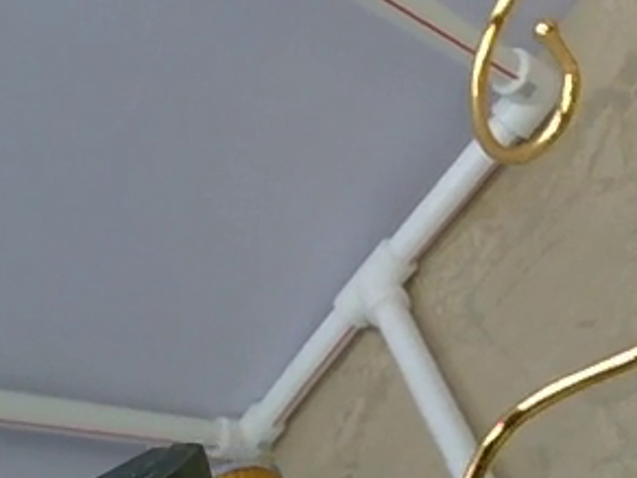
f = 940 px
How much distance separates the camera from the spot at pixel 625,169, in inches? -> 22.9
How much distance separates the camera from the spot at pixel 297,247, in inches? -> 27.8
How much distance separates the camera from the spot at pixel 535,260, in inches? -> 24.5
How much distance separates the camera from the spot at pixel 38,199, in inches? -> 24.3
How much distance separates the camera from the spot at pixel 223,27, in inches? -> 23.2
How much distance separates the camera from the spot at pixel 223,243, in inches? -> 26.8
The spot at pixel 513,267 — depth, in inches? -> 25.0
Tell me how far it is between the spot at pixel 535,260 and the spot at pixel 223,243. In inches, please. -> 8.6
